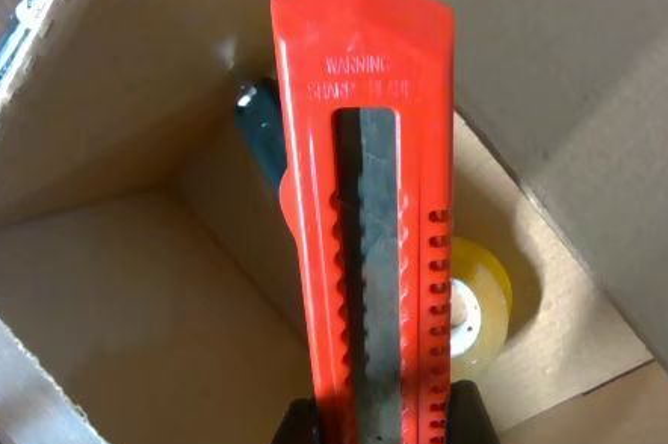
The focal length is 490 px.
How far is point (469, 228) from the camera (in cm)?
19.2
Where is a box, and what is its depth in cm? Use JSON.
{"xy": [109, 225], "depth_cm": 18.4}
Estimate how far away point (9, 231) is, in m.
0.15
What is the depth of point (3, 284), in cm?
14.4
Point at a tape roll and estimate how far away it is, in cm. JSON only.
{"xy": [481, 295], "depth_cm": 18.0}
